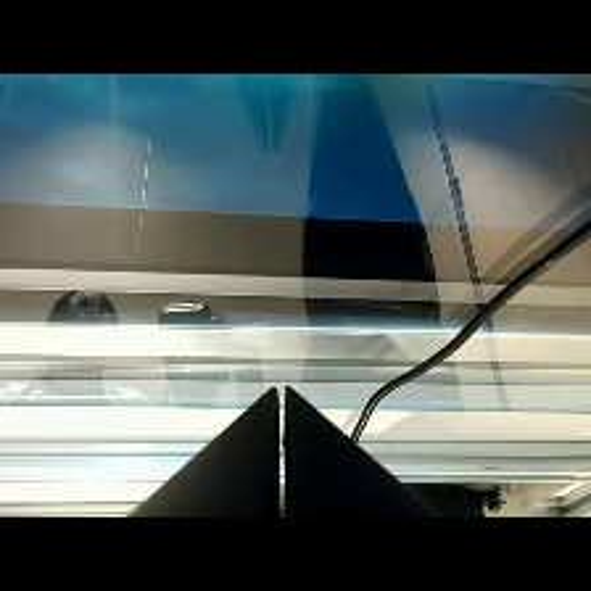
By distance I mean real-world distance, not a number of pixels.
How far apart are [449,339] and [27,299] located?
276mm

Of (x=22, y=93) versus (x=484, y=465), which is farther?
(x=484, y=465)

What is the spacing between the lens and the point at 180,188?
1.224 ft

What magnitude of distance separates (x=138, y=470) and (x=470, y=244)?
30.9 cm

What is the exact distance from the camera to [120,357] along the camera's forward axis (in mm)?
405

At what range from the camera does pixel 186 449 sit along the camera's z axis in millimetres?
482

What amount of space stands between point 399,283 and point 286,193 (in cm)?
9.4

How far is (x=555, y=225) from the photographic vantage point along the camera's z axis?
0.404m

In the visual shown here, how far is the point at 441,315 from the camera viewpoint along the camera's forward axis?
1.332ft

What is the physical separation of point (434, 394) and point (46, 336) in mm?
276

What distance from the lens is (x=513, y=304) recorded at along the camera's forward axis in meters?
0.412

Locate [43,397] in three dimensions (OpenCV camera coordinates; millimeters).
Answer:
(-148, 48, 421)

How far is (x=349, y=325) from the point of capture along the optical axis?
0.400 metres

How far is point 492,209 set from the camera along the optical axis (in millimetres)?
399

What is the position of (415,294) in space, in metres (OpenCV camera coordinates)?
(0.105, -0.023, 0.398)

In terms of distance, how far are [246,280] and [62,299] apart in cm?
11.4

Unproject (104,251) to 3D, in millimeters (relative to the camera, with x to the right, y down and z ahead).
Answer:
(-93, -46, 367)

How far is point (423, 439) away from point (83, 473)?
28.0 cm

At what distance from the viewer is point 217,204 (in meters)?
0.377

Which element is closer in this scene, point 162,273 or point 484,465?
point 162,273
